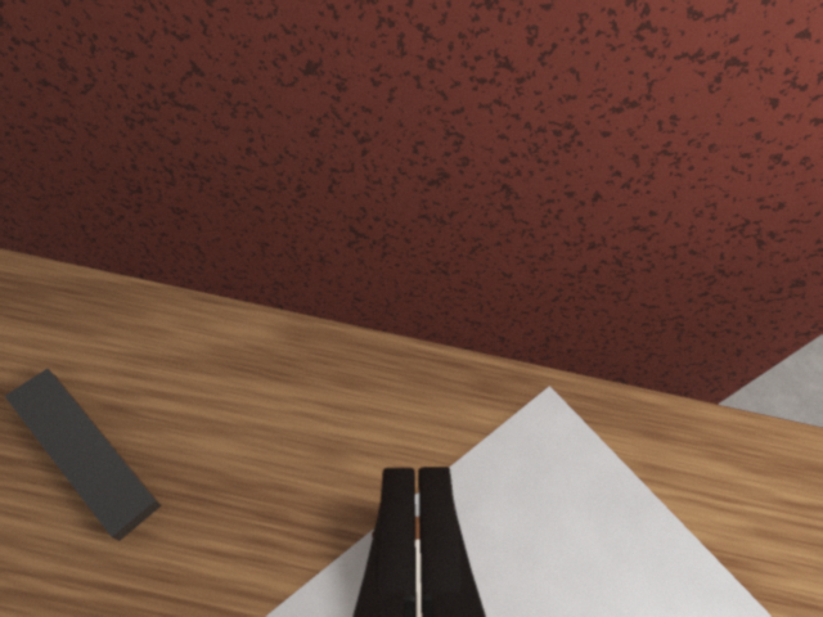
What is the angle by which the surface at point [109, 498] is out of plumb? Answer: 90 deg
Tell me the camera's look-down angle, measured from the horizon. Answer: 57 deg
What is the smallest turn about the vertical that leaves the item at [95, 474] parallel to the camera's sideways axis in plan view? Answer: 43 deg
